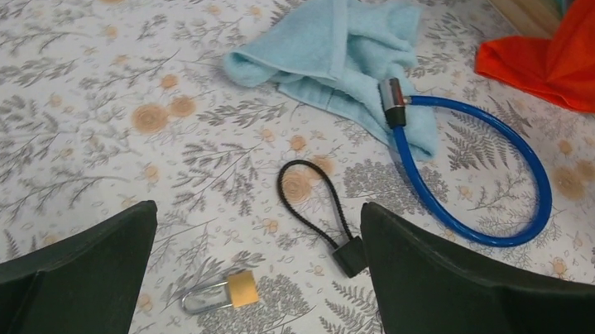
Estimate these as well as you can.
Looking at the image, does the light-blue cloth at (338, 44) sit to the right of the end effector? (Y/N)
Y
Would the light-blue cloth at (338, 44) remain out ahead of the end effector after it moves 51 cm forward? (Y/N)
N
